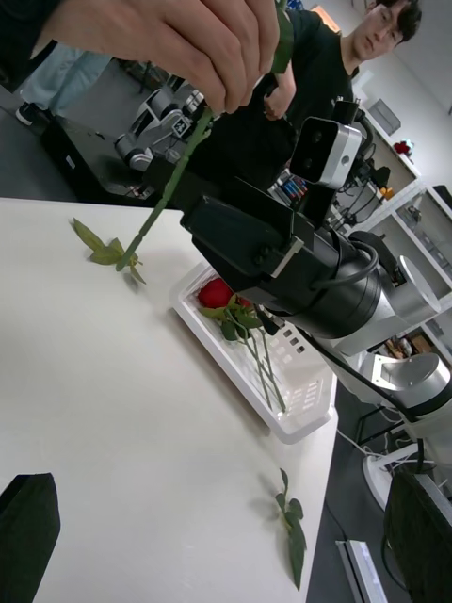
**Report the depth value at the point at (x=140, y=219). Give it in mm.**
841 millimeters

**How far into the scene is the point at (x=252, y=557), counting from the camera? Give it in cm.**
48.7 centimeters

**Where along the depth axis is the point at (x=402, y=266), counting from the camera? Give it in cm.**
35.7 centimeters

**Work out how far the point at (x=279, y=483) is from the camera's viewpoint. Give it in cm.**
62.6 centimeters

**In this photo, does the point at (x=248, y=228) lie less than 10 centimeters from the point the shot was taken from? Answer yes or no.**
no

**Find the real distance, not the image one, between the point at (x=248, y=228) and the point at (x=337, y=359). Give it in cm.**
24.0 centimeters

